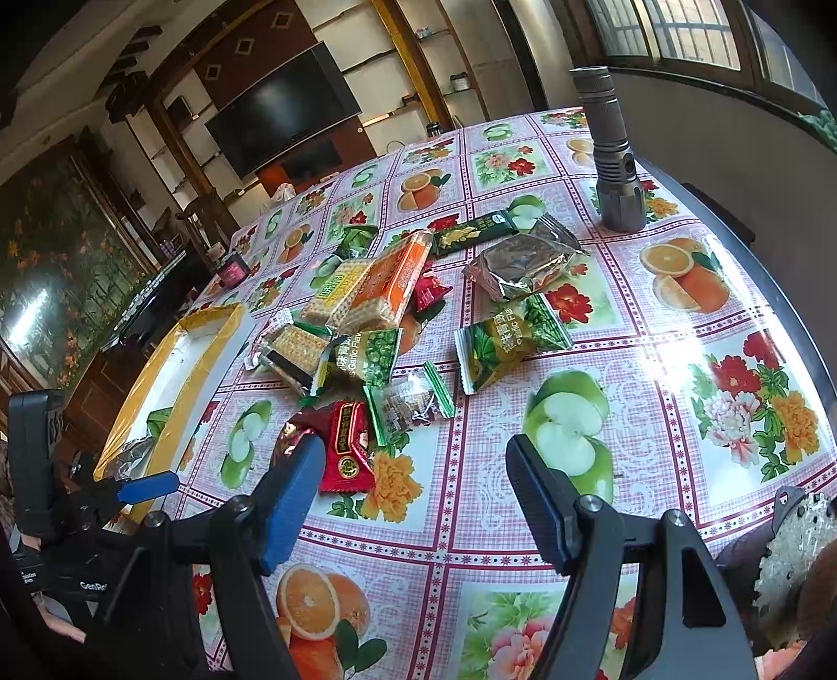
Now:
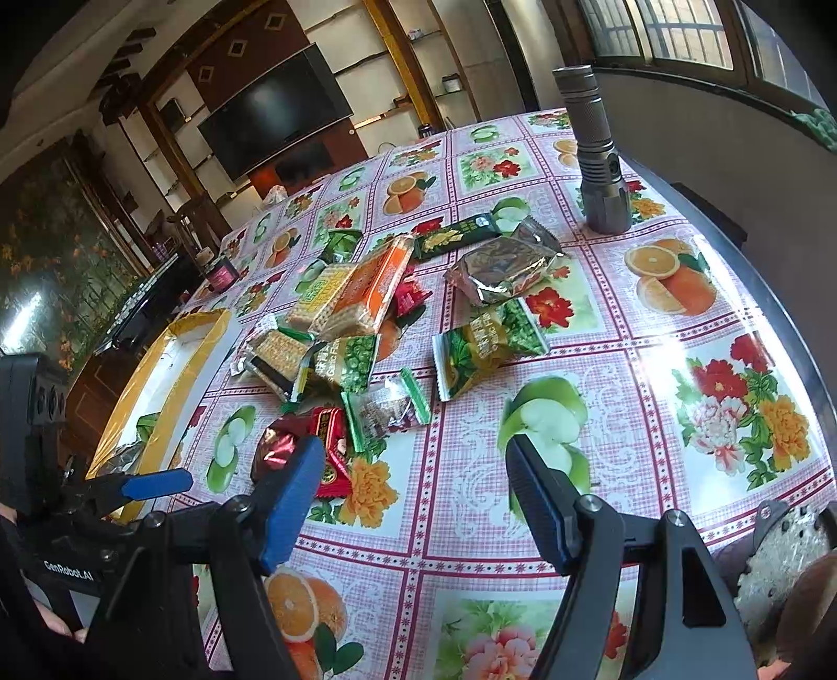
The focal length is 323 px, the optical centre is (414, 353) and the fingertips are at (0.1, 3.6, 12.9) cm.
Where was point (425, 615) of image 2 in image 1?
[450, 609]
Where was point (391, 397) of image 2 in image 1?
[414, 390]
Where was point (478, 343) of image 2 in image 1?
[501, 338]
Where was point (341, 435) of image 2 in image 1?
[363, 430]
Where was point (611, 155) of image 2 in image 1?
[626, 155]
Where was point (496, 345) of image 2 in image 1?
[520, 339]
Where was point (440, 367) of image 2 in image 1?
[463, 361]
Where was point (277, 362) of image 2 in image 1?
[294, 357]
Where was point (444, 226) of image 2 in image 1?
[461, 223]
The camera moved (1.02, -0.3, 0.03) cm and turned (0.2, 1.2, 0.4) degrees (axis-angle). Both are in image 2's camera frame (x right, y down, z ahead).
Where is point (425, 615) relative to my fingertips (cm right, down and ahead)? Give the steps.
Same point in image 1: (450, 609)
Lens distortion: too large to triangulate
Estimated depth ~ 11.1 cm
Right of the camera ~ 0.5 cm
Down from the camera ~ 11.9 cm
From the fingertips = (right, down, depth) - fingertips = (0.5, 11.9, 11.1) - (0.1, 3.6, 12.9) = (0.4, 8.3, -1.8) cm
Between the fingers? no
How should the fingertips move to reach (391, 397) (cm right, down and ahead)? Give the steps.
Same point in image 1: (414, 390)
Lens distortion: too large to triangulate
Estimated depth ~ 18.6 cm
Right of the camera = (x - centre x) * depth / focal length = (391 - 414) * 18.6 / 323 = -1.3 cm
Down from the camera = (y - centre y) * depth / focal length = (397 - 353) * 18.6 / 323 = 2.5 cm
From the fingertips = (right, down, depth) - fingertips = (-1.3, 2.5, 18.6) - (0.1, 3.6, 12.9) = (-1.4, -1.1, 5.7) cm
Between the fingers? no
